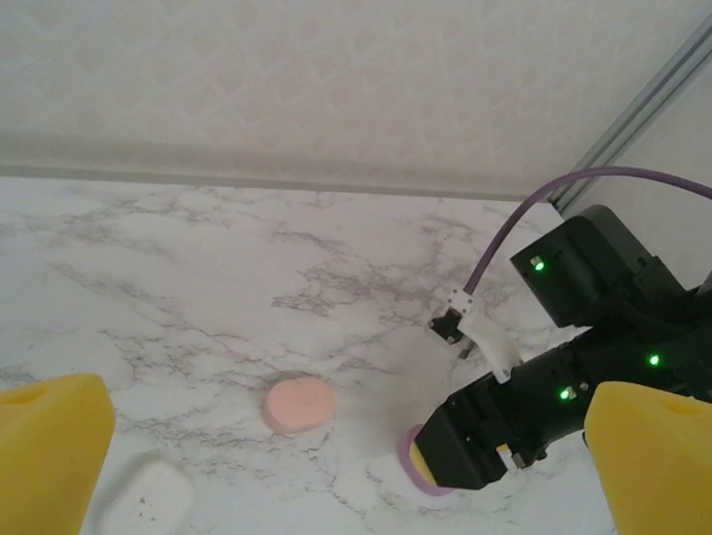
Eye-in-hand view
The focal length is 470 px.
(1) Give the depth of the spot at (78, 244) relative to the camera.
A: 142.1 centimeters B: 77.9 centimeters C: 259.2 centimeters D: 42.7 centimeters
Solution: D
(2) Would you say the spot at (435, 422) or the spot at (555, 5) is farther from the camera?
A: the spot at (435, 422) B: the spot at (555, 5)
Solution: B
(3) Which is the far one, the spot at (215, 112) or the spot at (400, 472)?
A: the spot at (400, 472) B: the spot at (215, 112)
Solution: B
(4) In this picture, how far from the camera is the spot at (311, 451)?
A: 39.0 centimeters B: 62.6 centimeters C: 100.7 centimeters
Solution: A
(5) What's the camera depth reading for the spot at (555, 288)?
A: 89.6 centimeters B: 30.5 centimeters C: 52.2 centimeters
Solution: B
